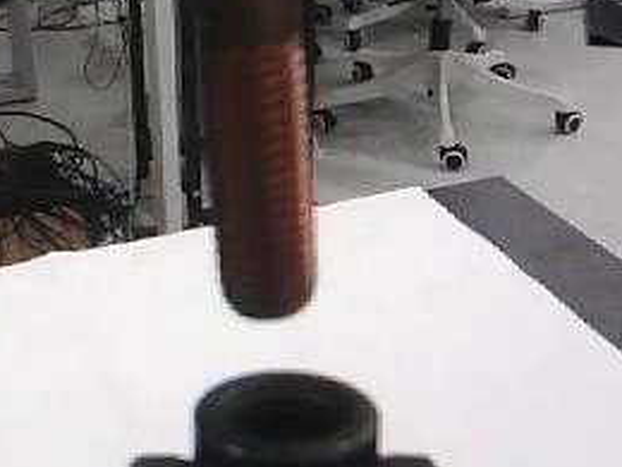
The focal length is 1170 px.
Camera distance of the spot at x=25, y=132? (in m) 2.8 m
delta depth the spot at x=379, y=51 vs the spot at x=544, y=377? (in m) 2.4 m
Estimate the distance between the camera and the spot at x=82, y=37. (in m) 3.4 m
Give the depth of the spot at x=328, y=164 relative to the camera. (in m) 2.6 m
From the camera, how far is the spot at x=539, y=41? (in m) 3.3 m
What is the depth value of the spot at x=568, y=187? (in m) 2.5 m
